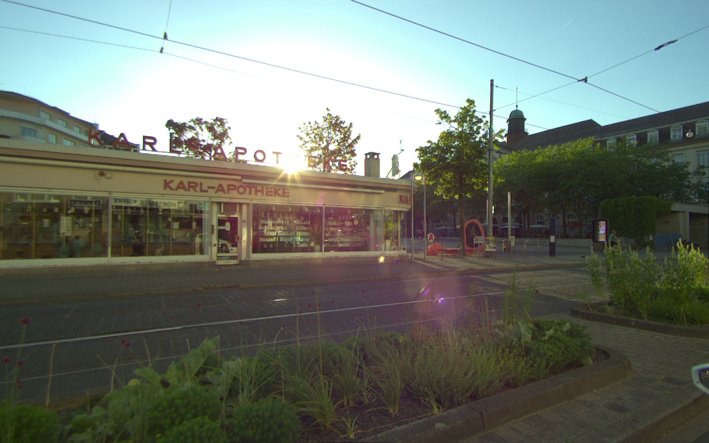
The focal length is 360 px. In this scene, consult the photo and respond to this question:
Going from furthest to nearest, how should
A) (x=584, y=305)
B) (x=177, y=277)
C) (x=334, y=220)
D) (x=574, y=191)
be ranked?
(x=334, y=220)
(x=574, y=191)
(x=177, y=277)
(x=584, y=305)

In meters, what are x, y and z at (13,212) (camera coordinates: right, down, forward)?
(-12.19, -0.38, 12.90)

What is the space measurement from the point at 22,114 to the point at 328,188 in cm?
5999

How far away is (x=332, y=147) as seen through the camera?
84.6 ft

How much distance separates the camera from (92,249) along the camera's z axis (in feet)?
41.6

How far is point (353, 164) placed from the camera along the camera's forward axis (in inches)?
1094

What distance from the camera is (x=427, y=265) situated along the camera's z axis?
15568 millimetres

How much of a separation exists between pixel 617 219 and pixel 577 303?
124 ft

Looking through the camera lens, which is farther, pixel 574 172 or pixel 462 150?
pixel 574 172

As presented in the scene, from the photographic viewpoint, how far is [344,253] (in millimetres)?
17463

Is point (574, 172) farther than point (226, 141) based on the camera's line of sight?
Yes

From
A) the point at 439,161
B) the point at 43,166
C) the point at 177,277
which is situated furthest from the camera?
the point at 439,161

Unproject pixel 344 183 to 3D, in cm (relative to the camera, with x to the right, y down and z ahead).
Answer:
(-60, -189, 1743)

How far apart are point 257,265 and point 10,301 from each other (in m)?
7.45

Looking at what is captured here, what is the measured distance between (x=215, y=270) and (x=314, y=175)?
5.92 m

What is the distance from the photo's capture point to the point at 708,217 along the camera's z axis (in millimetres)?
44788

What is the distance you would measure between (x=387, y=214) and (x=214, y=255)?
8.84 m

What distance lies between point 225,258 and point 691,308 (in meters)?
14.3

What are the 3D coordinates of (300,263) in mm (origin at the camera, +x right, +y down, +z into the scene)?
(-2395, 1600, 15404)

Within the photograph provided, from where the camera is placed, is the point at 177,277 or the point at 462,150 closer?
the point at 177,277

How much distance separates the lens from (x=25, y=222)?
39.3 ft

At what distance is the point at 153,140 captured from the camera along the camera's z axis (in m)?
13.3

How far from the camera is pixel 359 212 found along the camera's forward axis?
44690 millimetres
